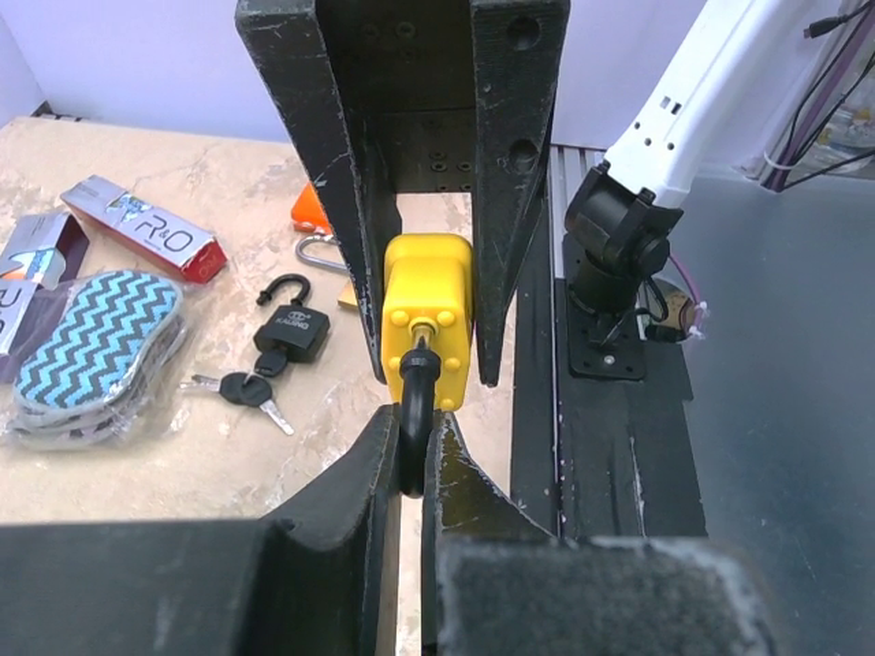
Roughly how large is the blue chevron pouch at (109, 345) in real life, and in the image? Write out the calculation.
Real size ≈ 15.6 cm
Endpoints: (43, 434), (161, 276)
Size in pixels = √((161 - 43)² + (434 - 276)²) = 197 px
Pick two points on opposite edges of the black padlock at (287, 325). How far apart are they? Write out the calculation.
Real size ≈ 5.9 cm
Endpoints: (263, 325), (328, 325)
Size in pixels = 328 - 263 = 65 px
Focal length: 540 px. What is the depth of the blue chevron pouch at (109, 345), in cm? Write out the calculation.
Distance from the camera = focal length · real size / size in pixels = 540 · 15.6 / 197 = 42.8 cm
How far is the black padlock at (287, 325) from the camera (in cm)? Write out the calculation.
Distance from the camera = focal length · real size / size in pixels = 540 · 5.9 / 65 = 49.0 cm
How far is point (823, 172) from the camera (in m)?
0.70
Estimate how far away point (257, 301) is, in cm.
52.6
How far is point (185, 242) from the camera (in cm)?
52.7
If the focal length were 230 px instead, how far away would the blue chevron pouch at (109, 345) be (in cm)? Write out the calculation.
Distance from the camera = focal length · real size / size in pixels = 230 · 15.6 / 197 = 18.2 cm
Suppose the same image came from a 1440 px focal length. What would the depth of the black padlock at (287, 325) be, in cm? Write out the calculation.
Distance from the camera = focal length · real size / size in pixels = 1440 · 5.9 / 65 = 130.7 cm
